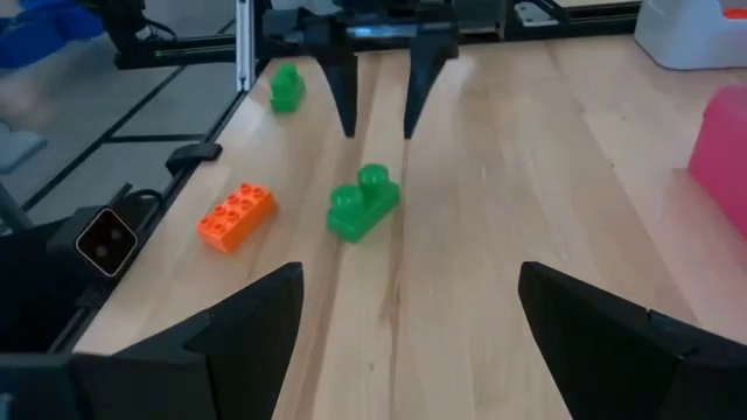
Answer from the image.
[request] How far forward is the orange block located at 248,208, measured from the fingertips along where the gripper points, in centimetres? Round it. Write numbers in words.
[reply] twenty centimetres
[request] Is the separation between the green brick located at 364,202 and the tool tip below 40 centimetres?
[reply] yes
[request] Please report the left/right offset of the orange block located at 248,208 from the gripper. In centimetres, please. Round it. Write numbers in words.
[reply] twelve centimetres left
